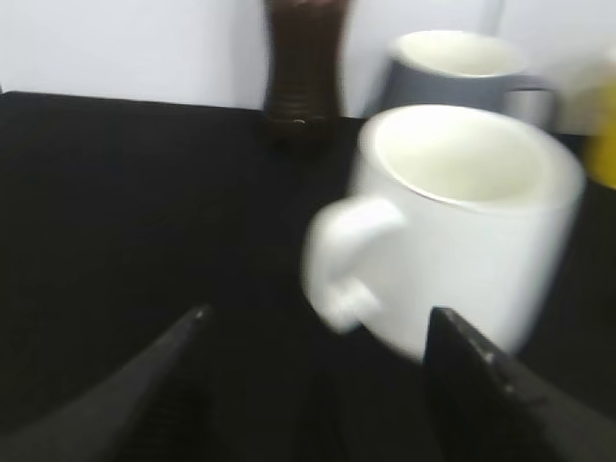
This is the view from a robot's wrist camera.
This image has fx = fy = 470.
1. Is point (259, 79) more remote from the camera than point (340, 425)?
yes
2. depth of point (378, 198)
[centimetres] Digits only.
17.0
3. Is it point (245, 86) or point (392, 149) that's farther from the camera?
point (245, 86)
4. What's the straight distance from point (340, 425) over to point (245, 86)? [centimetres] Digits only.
27.3
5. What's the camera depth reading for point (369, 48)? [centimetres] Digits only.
35.7
